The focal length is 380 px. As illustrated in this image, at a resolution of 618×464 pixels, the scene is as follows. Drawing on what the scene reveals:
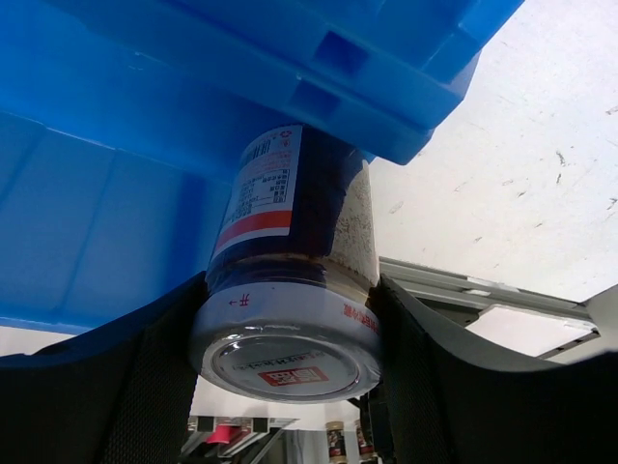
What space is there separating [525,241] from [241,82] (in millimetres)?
331

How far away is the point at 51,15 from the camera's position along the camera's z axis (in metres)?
0.162

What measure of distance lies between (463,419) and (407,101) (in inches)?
2.58

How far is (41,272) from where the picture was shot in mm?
162

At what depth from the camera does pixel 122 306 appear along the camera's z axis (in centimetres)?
17.2

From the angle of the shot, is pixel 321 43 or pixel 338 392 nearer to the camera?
pixel 321 43

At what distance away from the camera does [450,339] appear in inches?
3.25

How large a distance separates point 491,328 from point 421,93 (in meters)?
0.460

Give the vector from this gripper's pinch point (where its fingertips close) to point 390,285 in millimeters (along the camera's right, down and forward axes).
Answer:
(34, -1, -23)

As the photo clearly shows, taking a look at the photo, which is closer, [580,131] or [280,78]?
[280,78]

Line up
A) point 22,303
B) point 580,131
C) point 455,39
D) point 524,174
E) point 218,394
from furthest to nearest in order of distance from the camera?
1. point 218,394
2. point 524,174
3. point 580,131
4. point 22,303
5. point 455,39

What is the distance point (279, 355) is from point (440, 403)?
50mm

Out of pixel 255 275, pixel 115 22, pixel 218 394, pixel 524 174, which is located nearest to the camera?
pixel 115 22

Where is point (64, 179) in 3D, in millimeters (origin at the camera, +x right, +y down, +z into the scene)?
(-125, -30, 191)

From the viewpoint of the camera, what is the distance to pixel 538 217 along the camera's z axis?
0.307 meters

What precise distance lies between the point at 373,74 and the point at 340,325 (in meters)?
0.061

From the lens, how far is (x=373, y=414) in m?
0.325

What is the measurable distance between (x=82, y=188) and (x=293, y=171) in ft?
0.413

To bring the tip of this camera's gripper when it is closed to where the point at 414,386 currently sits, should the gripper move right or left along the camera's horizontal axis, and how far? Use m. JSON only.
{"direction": "right", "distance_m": 0.031}

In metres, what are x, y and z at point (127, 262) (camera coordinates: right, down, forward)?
(-0.089, 0.012, 0.184)

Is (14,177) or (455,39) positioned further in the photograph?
(14,177)

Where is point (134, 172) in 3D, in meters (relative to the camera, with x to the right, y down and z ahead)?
(-0.100, -0.037, 0.215)

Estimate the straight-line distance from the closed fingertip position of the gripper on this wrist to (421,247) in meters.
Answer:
0.208

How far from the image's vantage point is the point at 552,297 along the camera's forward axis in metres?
0.433

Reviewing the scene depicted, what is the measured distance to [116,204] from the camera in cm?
19.9

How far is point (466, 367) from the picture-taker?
6.1 centimetres

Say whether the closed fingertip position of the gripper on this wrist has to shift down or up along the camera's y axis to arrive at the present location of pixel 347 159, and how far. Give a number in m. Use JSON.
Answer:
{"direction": "up", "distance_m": 0.047}
